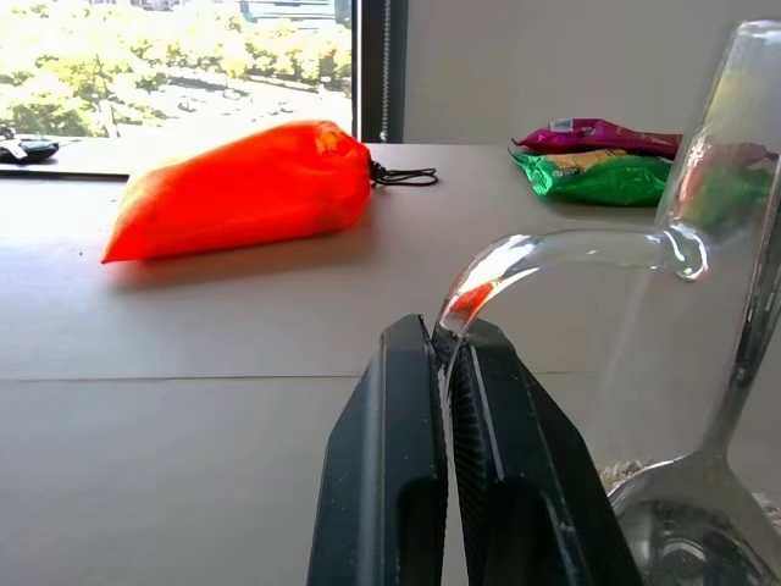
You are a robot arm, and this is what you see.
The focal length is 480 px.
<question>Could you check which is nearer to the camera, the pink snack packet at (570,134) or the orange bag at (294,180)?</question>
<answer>orange bag</answer>
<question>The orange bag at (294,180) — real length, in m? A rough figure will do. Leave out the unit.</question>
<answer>0.16</answer>
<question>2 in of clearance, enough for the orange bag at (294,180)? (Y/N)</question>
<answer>N</answer>
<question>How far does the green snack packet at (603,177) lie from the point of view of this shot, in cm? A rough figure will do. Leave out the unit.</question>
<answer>38</answer>
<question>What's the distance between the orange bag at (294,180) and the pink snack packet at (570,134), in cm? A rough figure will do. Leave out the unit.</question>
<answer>29</answer>
